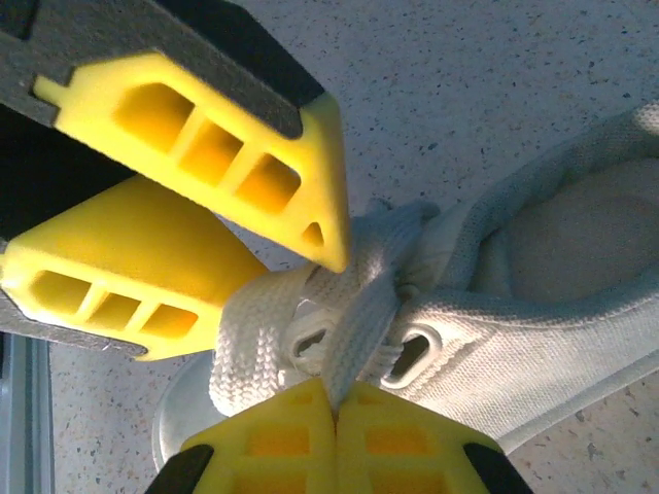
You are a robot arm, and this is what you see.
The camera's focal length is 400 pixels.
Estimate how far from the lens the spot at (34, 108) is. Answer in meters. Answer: 0.062 meters.
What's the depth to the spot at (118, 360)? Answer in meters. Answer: 0.258 meters.
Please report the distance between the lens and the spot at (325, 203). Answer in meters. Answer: 0.081 meters.
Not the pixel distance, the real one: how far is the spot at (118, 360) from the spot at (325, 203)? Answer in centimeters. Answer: 23.7 centimeters.
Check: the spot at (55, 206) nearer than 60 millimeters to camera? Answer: No.
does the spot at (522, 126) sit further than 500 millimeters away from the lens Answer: No.
